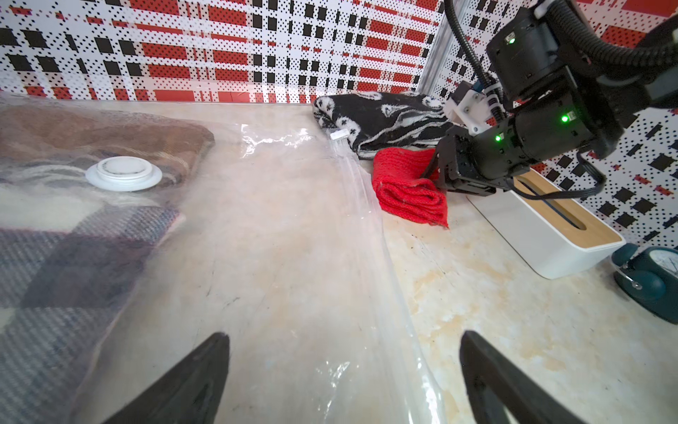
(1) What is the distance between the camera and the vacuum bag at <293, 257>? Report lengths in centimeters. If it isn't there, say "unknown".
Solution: 26.6 cm
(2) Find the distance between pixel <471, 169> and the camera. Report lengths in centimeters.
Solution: 28.7 cm
